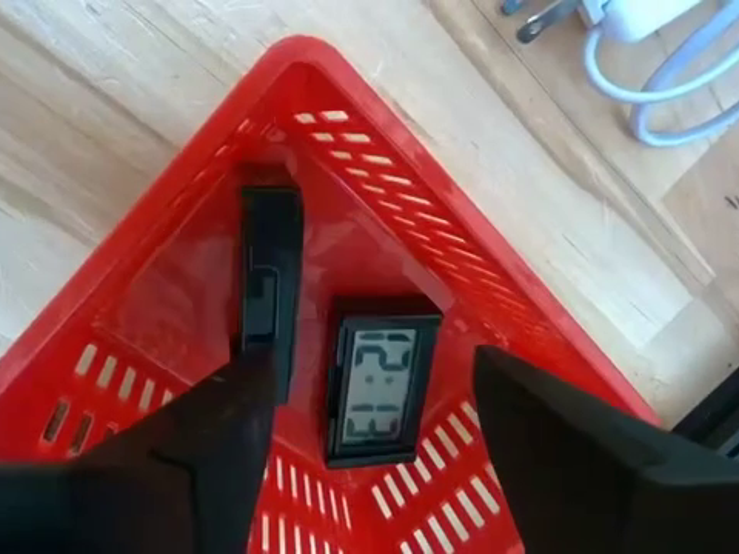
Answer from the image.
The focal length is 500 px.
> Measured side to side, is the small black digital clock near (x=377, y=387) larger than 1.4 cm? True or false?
true
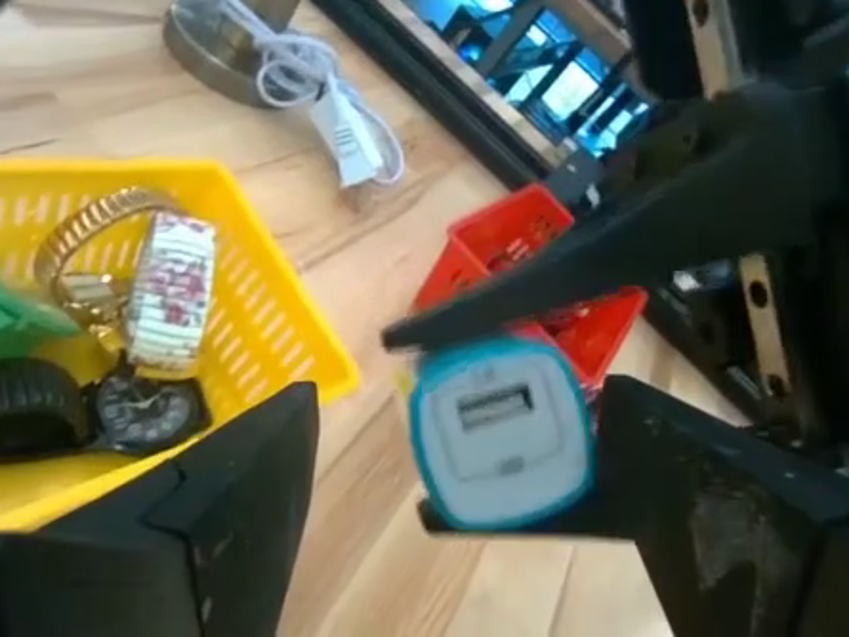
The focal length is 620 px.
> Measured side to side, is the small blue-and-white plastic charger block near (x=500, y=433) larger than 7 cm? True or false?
false
